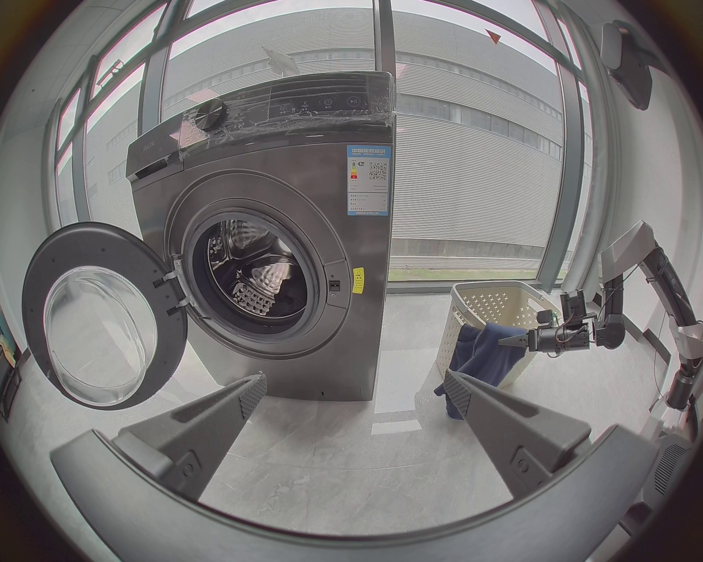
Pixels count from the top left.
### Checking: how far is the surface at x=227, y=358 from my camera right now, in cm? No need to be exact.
Maybe 49 centimetres.

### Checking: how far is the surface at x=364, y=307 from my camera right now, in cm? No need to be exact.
Maybe 39 centimetres.

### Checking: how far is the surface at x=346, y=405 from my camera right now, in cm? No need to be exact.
Maybe 58 centimetres.

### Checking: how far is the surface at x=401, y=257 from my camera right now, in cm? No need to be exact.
Maybe 120 centimetres.

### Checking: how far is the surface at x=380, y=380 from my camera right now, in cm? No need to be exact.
Maybe 67 centimetres.

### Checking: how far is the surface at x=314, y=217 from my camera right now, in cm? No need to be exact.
Maybe 31 centimetres.

